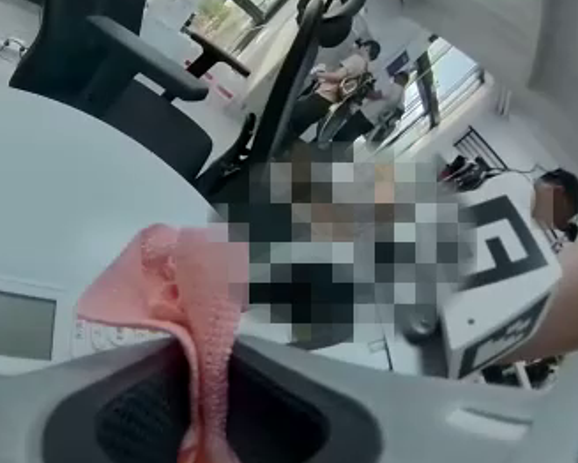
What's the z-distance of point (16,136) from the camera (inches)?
5.2 inches
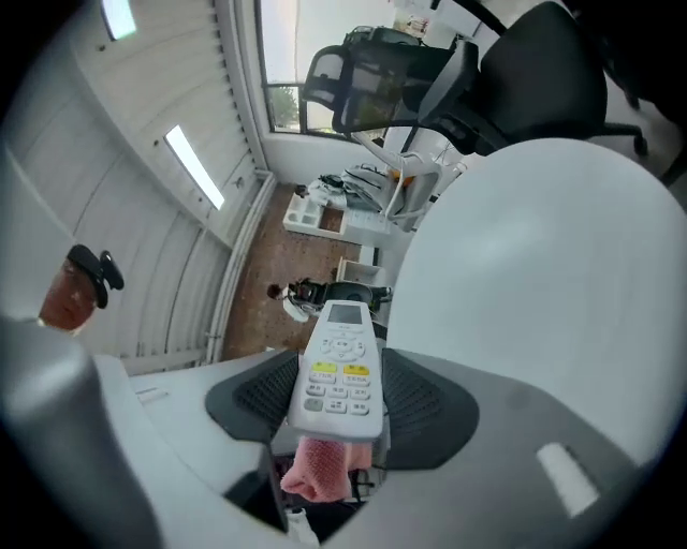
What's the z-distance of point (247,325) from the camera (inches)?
100.9 inches
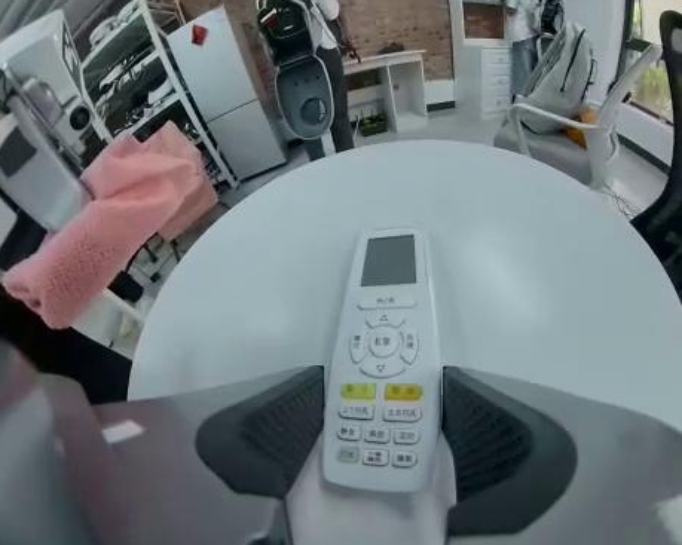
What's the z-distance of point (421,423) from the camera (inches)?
3.1 inches
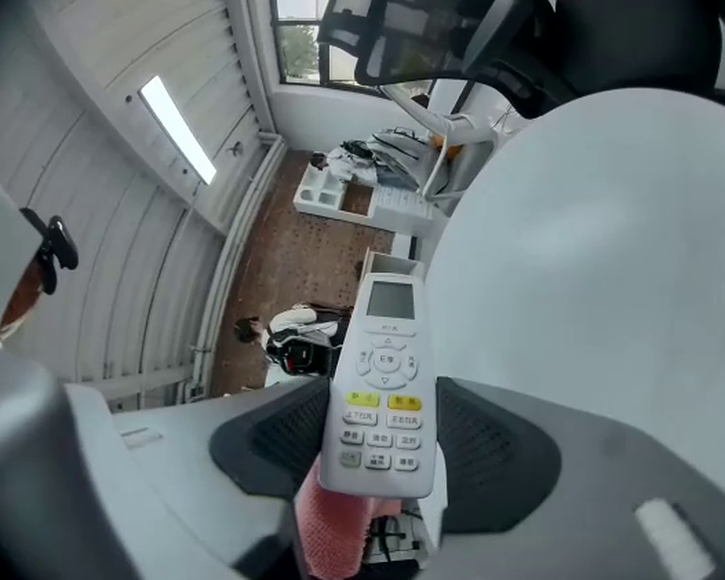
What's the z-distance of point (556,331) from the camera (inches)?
4.2 inches
